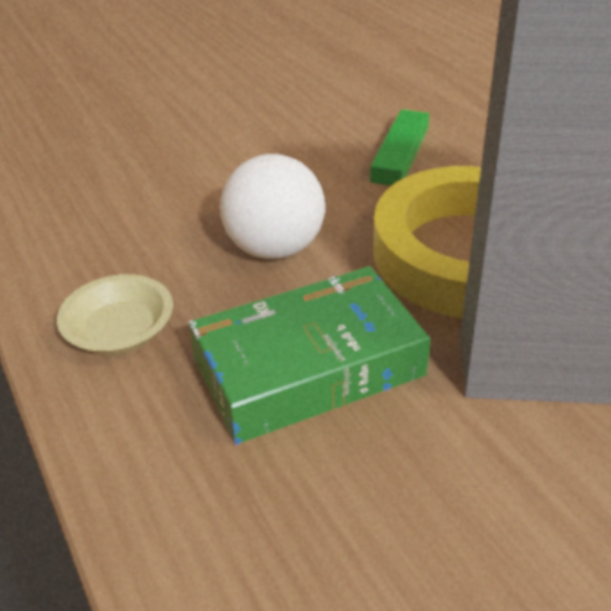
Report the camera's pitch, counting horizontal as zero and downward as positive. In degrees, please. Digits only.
41
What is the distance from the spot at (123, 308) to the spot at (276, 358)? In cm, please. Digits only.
10.3
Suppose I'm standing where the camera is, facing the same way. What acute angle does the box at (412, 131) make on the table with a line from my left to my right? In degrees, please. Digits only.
71
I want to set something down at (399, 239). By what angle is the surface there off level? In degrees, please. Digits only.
0
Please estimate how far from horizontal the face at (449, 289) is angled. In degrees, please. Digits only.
90
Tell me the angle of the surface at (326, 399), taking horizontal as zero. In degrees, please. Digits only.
90
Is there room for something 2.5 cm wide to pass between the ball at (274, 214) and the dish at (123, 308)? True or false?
true
